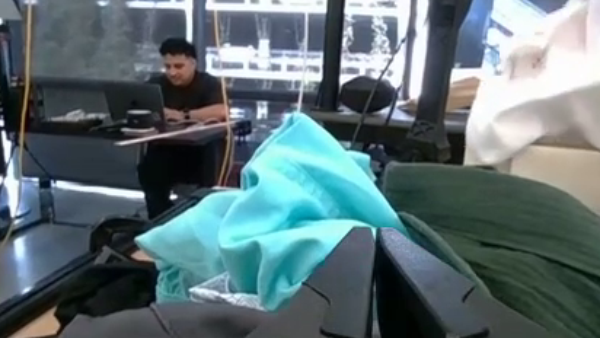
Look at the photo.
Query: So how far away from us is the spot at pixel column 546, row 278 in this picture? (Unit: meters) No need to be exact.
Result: 0.25 meters.
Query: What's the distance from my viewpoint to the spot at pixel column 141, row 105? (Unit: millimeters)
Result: 2439 millimeters.
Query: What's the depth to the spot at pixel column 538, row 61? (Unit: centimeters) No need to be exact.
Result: 45 centimeters.
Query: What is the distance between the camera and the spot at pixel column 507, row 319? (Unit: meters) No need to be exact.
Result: 0.06 meters.
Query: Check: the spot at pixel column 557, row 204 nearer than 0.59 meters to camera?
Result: Yes.
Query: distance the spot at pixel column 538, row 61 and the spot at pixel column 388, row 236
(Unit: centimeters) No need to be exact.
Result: 43 centimeters.
